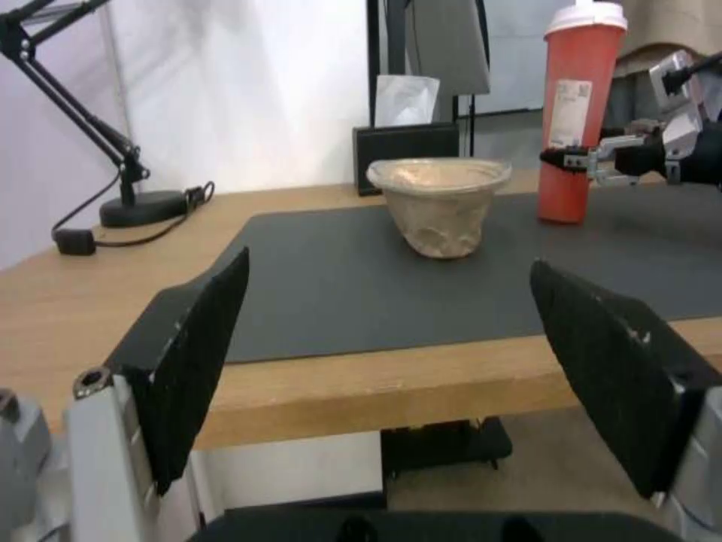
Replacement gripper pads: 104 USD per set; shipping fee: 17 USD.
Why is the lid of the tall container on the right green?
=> The lid is not green; it is white.
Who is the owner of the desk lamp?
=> The photo cannot show that.
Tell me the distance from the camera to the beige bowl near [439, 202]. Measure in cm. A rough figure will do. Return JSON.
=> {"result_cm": 34}
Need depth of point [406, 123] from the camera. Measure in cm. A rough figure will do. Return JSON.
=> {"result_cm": 73}
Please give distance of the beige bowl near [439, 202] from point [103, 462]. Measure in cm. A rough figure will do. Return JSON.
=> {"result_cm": 31}
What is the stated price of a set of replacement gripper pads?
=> 104 USD per set.
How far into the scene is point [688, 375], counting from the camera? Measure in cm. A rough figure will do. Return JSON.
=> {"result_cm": 7}
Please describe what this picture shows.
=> The picture shows a wooden table with a dark mat, on which a beige bowl stands near a red container with a white lid held by a robotic gripper, while a black desk lamp stands to the left and two black gripper fingers appear in the foreground.
